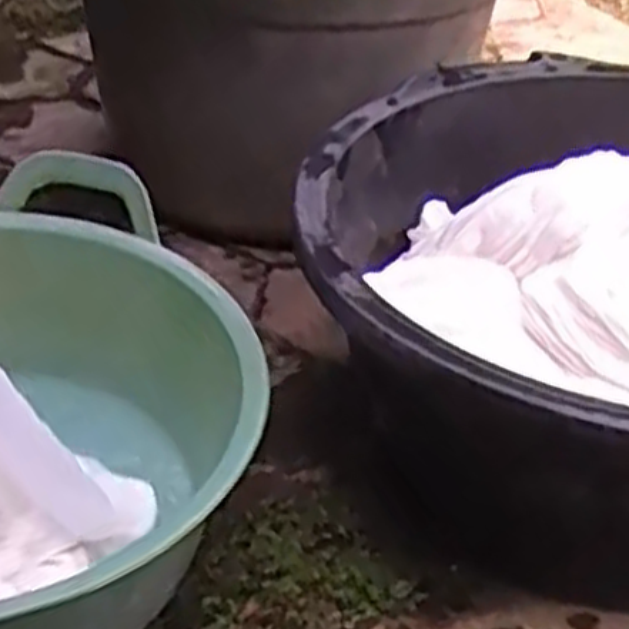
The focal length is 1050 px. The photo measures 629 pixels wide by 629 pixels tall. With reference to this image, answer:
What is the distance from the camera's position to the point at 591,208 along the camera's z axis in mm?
795

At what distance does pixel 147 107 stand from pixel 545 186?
0.496 metres

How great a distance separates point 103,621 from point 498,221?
410 millimetres

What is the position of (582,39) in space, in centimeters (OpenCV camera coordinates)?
(41.3, -42.4, 164.6)

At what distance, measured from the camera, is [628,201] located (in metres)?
0.796

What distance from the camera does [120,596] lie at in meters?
0.645

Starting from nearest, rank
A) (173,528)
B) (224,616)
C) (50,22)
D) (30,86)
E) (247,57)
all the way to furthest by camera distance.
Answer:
(173,528) → (224,616) → (247,57) → (30,86) → (50,22)

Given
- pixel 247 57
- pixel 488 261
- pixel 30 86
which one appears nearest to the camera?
pixel 488 261

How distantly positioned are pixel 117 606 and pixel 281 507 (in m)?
0.201

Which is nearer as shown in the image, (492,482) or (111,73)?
(492,482)

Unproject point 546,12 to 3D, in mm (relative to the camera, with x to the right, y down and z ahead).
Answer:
(365, -474, 1679)

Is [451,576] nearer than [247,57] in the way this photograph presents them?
Yes

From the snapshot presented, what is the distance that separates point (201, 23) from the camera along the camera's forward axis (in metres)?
1.041

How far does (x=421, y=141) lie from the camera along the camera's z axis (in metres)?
0.942

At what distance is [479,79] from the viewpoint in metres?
0.953

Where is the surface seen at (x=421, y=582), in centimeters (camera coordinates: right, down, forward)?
(7.8, 19.6, 76.1)

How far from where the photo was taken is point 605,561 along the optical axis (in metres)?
0.746

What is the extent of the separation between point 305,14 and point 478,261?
0.324m

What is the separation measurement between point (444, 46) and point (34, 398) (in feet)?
1.747

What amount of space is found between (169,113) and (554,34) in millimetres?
764

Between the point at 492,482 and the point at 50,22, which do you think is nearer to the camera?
the point at 492,482

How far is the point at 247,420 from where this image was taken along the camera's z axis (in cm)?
67.5

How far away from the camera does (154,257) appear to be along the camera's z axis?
0.818 m
